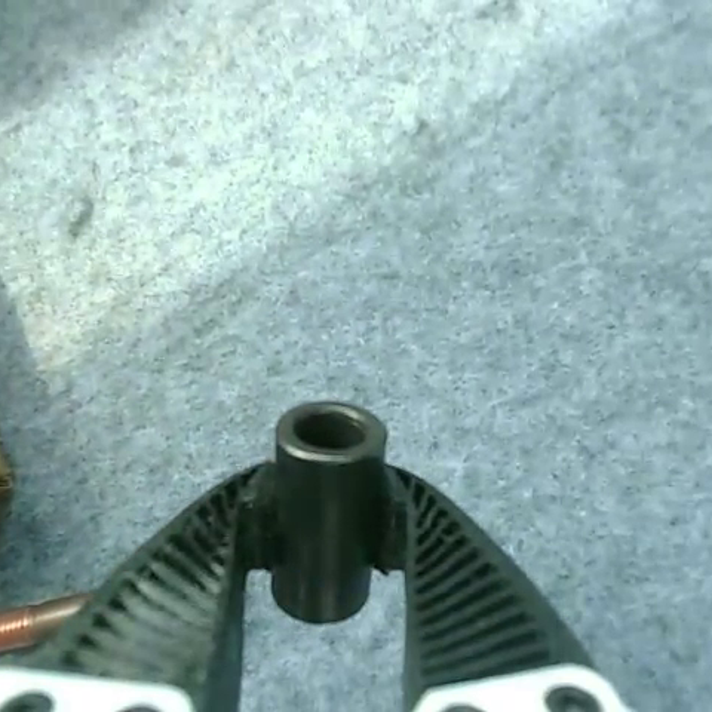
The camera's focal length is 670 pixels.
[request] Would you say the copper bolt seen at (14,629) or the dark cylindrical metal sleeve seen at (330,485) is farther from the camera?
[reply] the copper bolt
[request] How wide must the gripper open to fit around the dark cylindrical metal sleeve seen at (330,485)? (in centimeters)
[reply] 1.8 cm
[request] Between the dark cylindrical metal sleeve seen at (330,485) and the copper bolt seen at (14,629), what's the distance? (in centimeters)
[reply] 11.0 cm
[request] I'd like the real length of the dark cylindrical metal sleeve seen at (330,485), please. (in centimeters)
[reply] 4.0 cm
